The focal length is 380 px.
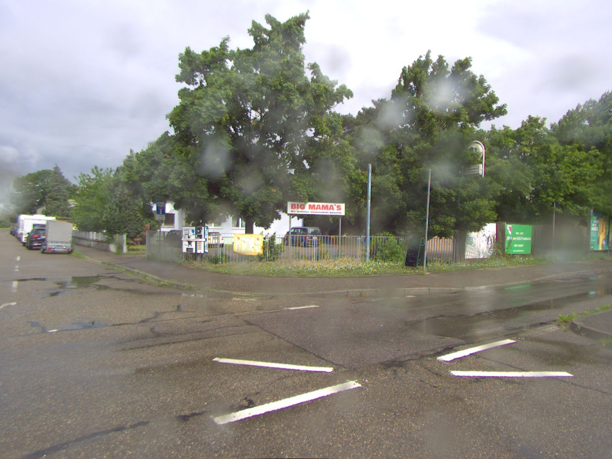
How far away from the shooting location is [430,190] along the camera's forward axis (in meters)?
15.5

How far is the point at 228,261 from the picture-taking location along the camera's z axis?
1491cm

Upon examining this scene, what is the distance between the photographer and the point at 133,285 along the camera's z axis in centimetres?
1026

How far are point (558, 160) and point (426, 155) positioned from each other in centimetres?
996

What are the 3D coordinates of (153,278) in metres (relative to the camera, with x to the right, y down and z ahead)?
(-4.70, 1.45, 11.49)

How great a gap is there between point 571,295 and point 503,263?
36.6 ft

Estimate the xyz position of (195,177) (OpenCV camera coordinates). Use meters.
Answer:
(-4.12, -1.87, 13.93)

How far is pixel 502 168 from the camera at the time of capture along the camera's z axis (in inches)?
664

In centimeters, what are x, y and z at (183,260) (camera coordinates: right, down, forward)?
(-507, 125, 1541)

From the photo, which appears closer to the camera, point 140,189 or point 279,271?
point 279,271

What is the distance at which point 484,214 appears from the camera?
16.2 metres

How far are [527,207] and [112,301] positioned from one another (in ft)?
72.7

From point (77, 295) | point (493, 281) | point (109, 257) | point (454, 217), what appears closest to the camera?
point (77, 295)

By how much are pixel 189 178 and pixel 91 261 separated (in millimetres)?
7772

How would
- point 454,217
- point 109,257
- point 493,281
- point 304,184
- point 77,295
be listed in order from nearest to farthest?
point 77,295
point 493,281
point 304,184
point 454,217
point 109,257

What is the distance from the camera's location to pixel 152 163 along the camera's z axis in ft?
47.8

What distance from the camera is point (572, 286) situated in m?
6.32

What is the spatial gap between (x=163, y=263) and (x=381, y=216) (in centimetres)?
1065

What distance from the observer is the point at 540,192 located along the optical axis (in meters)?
20.9

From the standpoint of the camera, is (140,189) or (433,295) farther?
(140,189)

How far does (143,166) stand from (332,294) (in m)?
9.59

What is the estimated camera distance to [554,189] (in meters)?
20.6

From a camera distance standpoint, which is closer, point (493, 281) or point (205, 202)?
point (493, 281)
